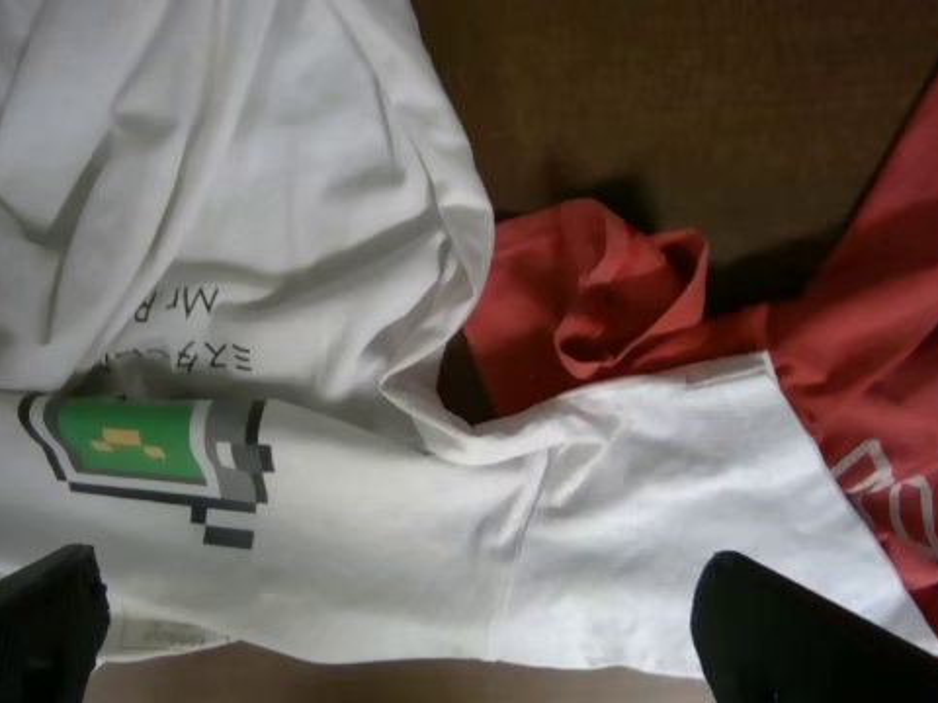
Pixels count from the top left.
Question: 30 cm forward along the gripper axis — would that still leave it short of the white T-shirt at column 212, row 243? Format: JSON
Answer: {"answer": false}

Question: To get my fingers lined up with the white T-shirt at column 212, row 243, which way and how far do I move sideways? In centimeters, please. No need to be exact. Format: JSON Count right as positive.
Answer: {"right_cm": -9}

